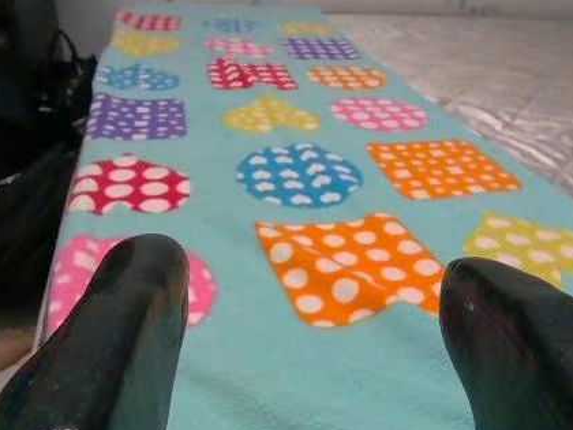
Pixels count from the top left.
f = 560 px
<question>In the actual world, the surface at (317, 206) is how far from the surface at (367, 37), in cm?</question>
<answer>It comes to 76.4 cm.</answer>
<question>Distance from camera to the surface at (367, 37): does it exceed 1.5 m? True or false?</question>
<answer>false</answer>
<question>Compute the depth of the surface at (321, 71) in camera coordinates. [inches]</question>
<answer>Roughly 35.8 in.</answer>
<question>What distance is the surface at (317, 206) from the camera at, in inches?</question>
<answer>20.4 in, roughly.</answer>
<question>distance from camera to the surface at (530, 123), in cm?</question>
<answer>The camera is 76.6 cm from the surface at (530, 123).</answer>
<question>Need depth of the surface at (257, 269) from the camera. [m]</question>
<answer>Maybe 0.421 m.</answer>
